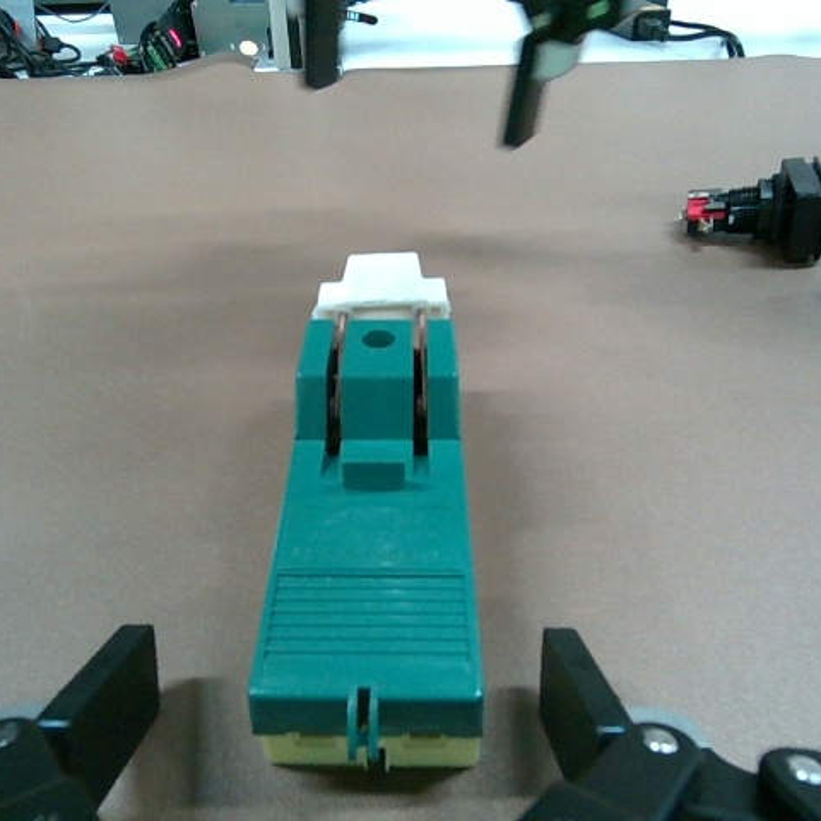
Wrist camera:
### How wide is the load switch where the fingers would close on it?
around 4.2 cm

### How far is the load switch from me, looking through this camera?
around 14.3 cm

